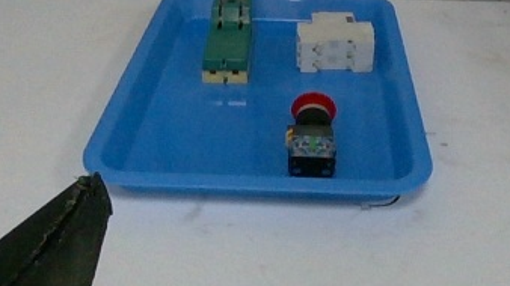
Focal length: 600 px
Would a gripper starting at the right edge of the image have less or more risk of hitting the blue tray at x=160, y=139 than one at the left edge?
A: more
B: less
B
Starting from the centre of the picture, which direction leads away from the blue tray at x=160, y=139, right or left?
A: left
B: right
B
